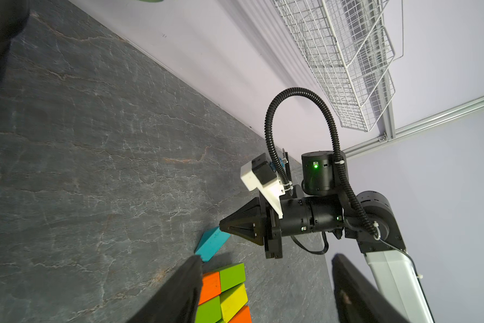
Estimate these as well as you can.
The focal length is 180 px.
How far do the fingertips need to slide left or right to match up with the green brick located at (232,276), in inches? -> Left 2.1in
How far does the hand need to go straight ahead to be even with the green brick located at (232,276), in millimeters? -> 136mm
